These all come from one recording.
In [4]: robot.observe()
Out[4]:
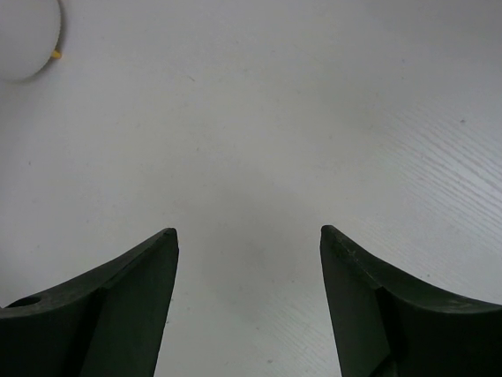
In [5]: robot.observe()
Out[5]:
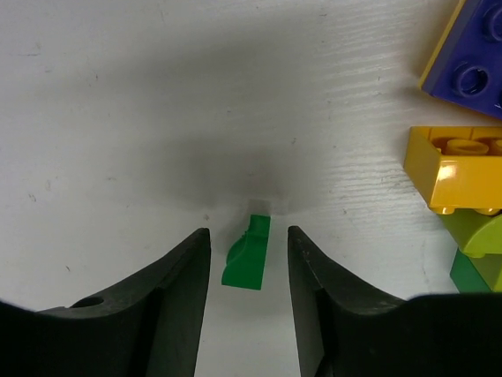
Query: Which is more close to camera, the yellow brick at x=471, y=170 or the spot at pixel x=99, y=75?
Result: yellow brick at x=471, y=170
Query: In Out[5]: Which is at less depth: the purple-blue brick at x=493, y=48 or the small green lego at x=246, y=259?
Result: purple-blue brick
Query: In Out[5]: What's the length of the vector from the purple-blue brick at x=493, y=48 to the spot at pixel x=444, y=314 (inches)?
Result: 3.7
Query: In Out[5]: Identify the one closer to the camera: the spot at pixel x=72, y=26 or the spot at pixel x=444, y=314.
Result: spot at pixel x=444, y=314
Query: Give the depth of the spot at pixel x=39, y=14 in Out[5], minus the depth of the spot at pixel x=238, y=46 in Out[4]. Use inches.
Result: -9.7
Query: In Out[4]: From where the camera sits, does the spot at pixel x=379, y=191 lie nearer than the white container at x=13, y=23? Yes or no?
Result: Yes
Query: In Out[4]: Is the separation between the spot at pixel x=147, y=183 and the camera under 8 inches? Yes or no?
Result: No
